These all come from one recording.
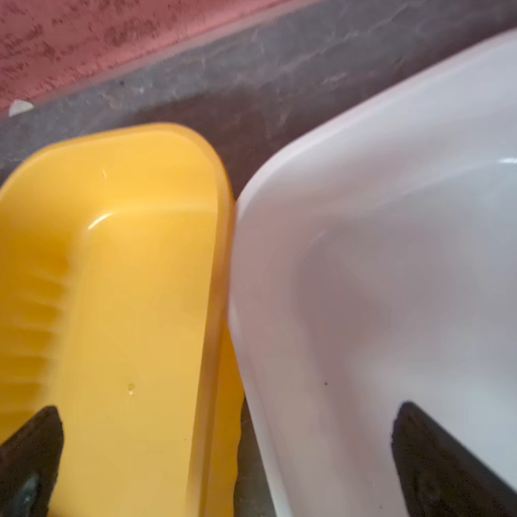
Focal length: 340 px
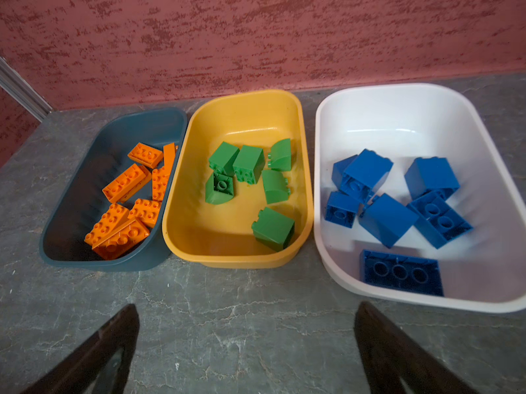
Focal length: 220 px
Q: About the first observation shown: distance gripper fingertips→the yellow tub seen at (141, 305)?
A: About 13.2 centimetres.
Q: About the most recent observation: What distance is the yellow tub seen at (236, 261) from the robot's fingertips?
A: About 11.4 centimetres.
